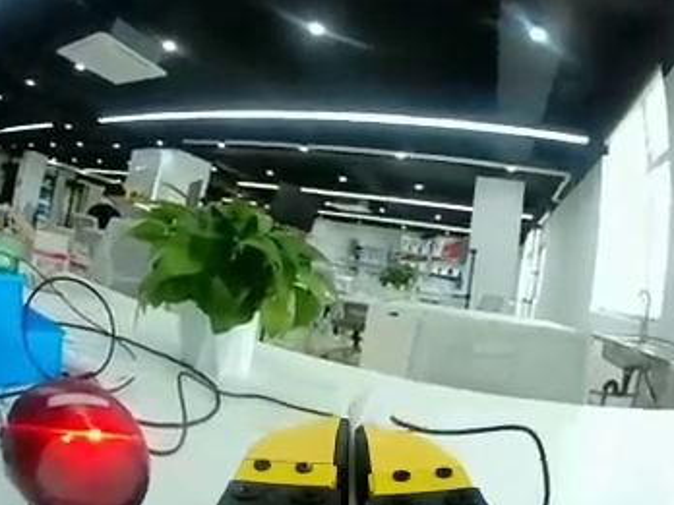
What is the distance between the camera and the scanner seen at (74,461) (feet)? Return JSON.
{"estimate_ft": 0.5}
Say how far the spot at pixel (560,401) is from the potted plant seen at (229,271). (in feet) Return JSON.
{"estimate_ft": 2.6}
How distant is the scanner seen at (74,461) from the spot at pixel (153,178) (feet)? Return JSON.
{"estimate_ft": 16.8}
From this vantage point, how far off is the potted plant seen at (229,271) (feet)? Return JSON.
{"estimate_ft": 2.0}
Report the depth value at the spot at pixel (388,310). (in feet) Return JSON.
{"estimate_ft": 9.8}
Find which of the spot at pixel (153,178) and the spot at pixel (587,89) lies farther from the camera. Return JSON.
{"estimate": "spot at pixel (153,178)"}
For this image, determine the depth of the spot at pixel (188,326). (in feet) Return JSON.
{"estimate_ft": 2.2}
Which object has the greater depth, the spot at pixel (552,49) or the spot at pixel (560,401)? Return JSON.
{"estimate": "spot at pixel (552,49)"}
